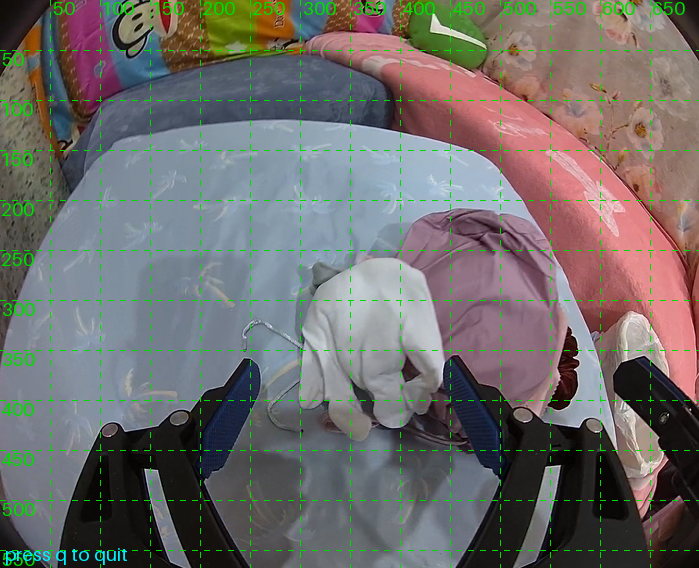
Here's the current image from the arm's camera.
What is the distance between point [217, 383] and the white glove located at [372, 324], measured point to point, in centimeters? Approx. 10.4 cm
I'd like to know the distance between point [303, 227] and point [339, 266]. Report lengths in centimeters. Approx. 4.9 cm
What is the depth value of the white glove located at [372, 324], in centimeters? Approx. 14.2 cm
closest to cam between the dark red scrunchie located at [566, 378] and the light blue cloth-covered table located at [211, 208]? The dark red scrunchie
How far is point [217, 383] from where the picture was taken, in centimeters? Approx. 15.2 cm
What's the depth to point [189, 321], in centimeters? Approx. 17.0 cm
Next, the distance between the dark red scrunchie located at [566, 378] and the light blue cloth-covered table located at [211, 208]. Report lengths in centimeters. Approx. 34.6 cm
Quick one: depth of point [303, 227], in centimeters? Approx. 23.1 cm
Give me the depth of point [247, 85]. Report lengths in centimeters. Approx. 44.6 cm
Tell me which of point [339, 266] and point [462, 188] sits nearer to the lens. Point [339, 266]
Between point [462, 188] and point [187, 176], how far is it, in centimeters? Approx. 32.8 cm
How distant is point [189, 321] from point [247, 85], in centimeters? Approx. 53.7 cm
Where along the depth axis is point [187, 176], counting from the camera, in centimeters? Approx. 25.1 cm
